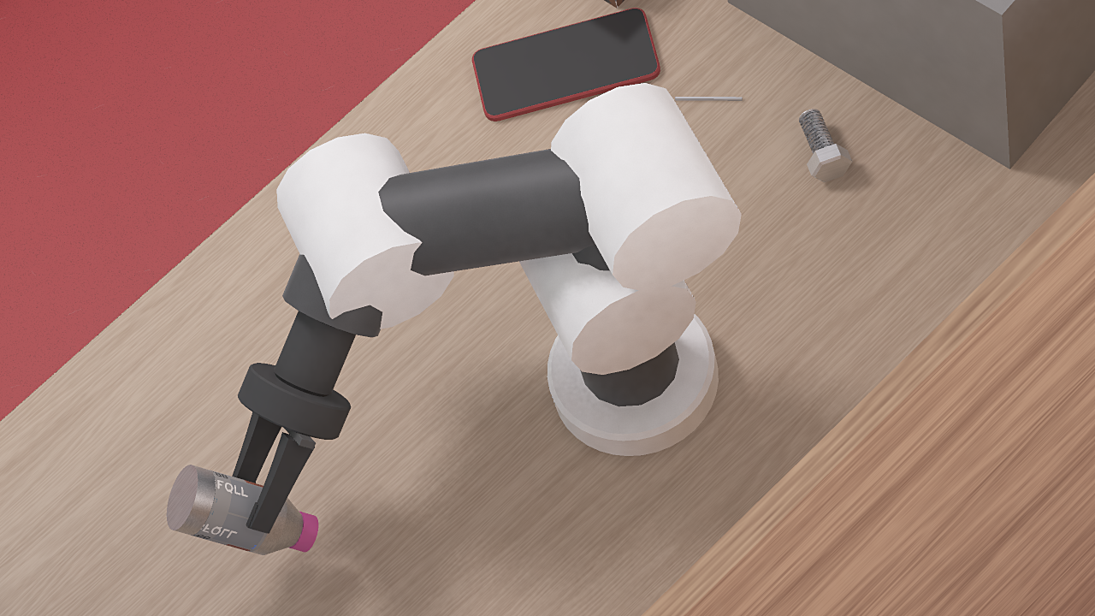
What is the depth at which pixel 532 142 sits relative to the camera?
242.9cm

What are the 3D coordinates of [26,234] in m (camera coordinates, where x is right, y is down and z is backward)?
(-0.609, -0.086, -3.321)

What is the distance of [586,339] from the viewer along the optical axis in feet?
6.88

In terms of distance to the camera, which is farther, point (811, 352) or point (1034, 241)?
point (811, 352)

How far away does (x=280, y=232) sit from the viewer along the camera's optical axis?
7.963 ft

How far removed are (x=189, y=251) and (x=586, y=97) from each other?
0.95 m

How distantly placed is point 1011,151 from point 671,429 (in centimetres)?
36.8

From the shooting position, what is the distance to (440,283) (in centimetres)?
216.5

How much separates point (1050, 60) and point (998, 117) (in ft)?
0.20

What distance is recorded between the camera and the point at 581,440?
227.2 cm

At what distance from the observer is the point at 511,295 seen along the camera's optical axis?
7.733ft

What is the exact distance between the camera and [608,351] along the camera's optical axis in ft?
6.97

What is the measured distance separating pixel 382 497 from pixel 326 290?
0.765 feet

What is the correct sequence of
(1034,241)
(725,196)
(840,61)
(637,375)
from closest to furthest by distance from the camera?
(1034,241) → (725,196) → (637,375) → (840,61)

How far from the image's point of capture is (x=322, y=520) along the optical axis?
7.490ft

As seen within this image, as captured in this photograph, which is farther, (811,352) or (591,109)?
(811,352)

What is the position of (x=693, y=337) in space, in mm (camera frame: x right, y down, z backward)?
(117, 24, -2268)
